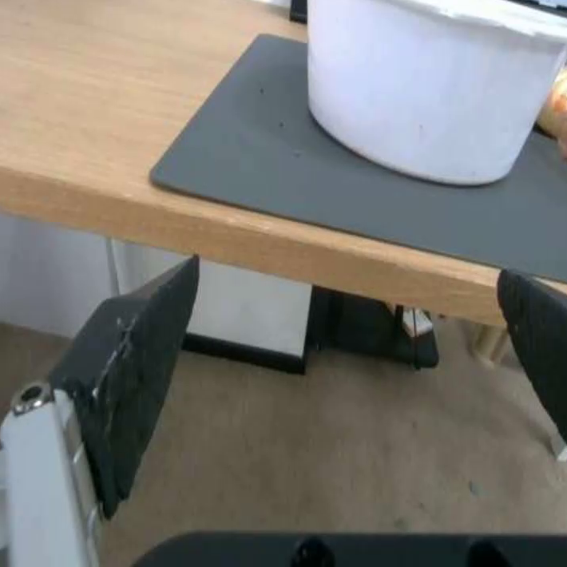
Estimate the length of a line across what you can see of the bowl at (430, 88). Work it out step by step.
Real span ≈ 18.7 cm
Opposite edges: (307, 88), (549, 88)
Apparent span = 549 − 307 = 242 px
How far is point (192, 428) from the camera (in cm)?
103.9
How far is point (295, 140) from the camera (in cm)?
32.3
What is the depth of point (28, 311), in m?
1.111
